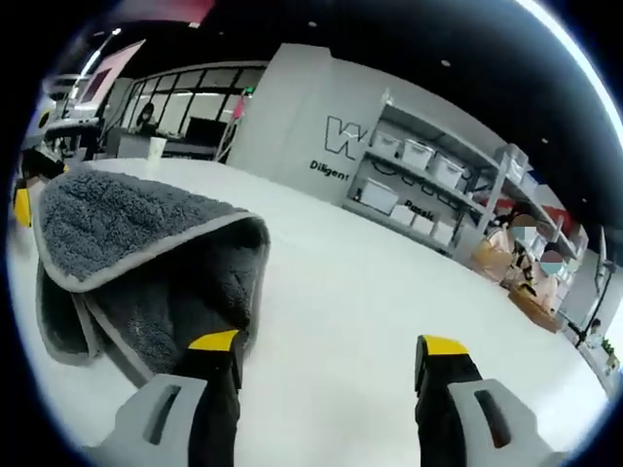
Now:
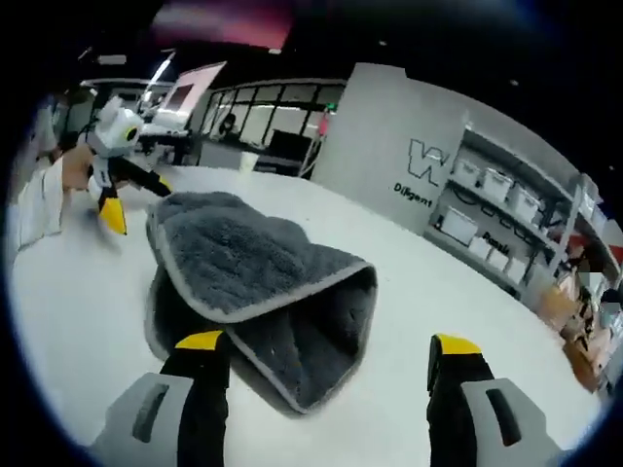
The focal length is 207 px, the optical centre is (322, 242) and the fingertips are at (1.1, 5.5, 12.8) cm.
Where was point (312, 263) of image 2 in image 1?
[175, 210]
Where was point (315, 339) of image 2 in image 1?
[200, 313]
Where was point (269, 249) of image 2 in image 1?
[123, 197]
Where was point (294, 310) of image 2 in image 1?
[174, 280]
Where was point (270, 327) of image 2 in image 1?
[137, 298]
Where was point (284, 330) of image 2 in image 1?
[156, 302]
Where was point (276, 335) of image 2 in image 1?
[145, 307]
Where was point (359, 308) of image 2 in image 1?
[243, 270]
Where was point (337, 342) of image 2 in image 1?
[226, 317]
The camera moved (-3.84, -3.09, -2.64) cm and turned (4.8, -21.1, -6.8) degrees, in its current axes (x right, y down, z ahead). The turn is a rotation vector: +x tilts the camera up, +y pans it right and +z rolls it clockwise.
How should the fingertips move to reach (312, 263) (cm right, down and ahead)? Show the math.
Same point in image 1: (175, 210)
Lens distortion: too large to triangulate
Depth by eye ≈ 16.0 cm
Right of the camera = (x - centre x) × depth / focal length = (312 - 322) × 16.0 / 207 = -0.8 cm
Down from the camera = (y - centre y) × depth / focal length = (263 - 242) × 16.0 / 207 = 1.6 cm
Offset = (right, down, depth) - fingertips = (-0.8, 1.6, 16.0) - (1.1, 5.5, 12.8) = (-1.9, -3.9, 3.2) cm
Between the fingers? no
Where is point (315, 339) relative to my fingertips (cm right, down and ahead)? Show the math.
Same point in image 1: (200, 313)
Lens distortion: too large to triangulate
Depth by eye ≈ 17.2 cm
Right of the camera ≈ -0.6 cm
Down from the camera ≈ 8.7 cm
Offset = (right, down, depth) - fingertips = (-0.6, 8.7, 17.2) - (1.1, 5.5, 12.8) = (-1.7, 3.2, 4.4) cm
Between the fingers? no
